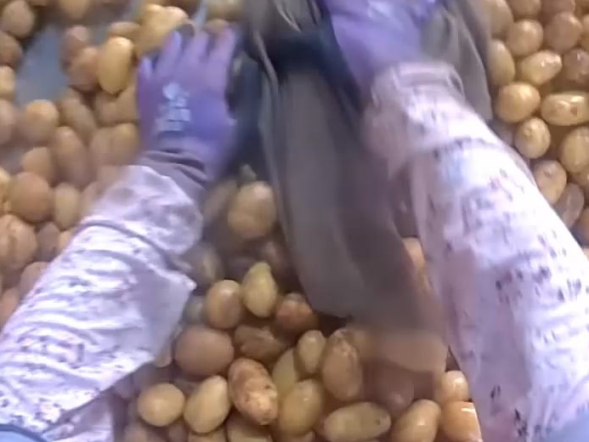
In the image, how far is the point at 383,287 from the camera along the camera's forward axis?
40.4cm

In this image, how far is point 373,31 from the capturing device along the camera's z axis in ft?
1.250

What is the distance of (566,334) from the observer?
22.8 cm

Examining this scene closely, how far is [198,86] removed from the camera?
1.297ft

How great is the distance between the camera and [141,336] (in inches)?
14.35

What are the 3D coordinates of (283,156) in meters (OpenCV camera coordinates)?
(-0.009, -0.051, 0.419)

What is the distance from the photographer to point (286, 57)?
41.5 centimetres

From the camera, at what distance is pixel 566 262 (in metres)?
0.248

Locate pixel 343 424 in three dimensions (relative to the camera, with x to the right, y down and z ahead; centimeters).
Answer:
(3.2, 15.5, 37.7)

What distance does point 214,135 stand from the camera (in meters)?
0.389

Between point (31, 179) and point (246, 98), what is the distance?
211 mm

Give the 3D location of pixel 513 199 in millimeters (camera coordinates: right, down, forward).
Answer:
(122, -11, 275)

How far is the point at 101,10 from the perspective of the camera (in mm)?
508
